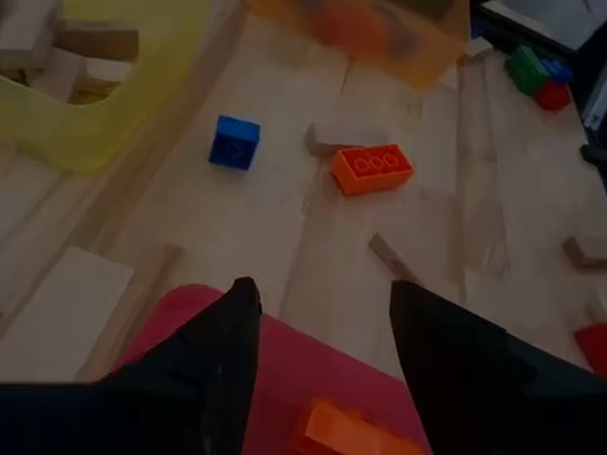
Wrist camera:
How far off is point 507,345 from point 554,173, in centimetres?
49.0
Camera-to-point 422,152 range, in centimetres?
42.2
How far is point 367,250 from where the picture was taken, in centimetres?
32.5
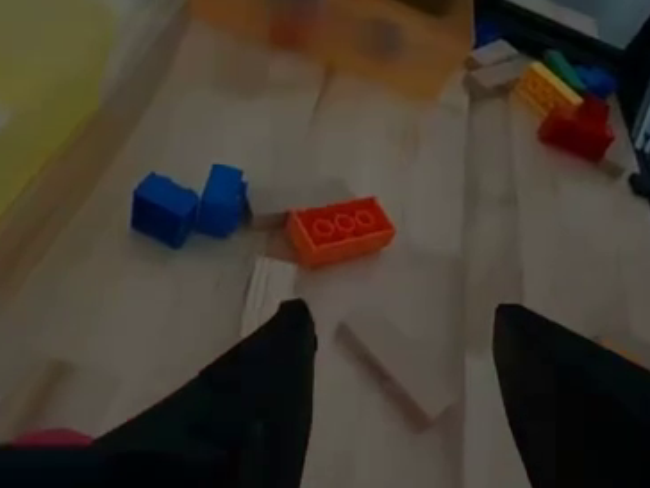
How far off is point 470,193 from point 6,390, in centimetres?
34.4
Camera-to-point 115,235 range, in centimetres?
34.4
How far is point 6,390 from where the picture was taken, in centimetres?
27.5
